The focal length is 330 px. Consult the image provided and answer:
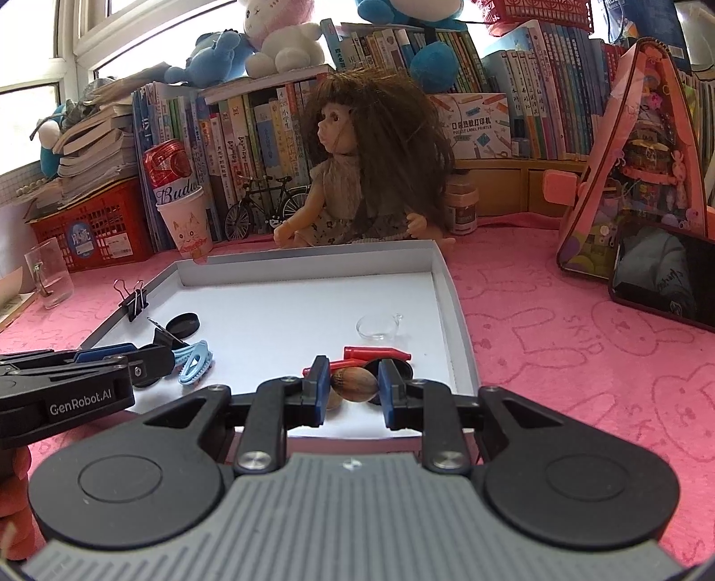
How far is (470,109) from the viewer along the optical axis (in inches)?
15.65

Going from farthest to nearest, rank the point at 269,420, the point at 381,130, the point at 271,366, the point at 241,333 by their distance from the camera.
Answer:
the point at 381,130
the point at 241,333
the point at 271,366
the point at 269,420

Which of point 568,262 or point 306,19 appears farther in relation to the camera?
point 306,19

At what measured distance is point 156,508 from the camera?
3.8 centimetres

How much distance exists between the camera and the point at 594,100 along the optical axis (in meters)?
0.376

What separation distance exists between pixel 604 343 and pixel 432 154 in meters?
0.252

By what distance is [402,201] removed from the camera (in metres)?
0.361

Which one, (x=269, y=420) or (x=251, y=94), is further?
(x=251, y=94)

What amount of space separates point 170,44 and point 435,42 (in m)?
0.616

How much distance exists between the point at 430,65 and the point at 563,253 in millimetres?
306

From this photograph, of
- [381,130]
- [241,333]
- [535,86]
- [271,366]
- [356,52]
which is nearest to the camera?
[271,366]

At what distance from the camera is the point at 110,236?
50.0cm

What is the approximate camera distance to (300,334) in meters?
0.263

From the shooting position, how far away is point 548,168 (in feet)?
1.325

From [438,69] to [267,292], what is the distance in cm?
37.2

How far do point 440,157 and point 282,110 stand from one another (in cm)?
26.8

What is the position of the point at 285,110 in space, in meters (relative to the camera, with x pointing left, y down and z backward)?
(0.103, -0.267, -0.455)

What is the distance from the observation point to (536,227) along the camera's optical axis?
0.412 meters

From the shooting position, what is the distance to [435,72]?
15.16 inches

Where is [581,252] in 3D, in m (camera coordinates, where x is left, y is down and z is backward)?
(-0.227, -0.032, -0.275)

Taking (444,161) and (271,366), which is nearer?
(271,366)

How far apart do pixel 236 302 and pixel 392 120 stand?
0.244 meters

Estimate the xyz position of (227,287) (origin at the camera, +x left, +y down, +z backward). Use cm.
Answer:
(14.0, 0.3, -35.4)
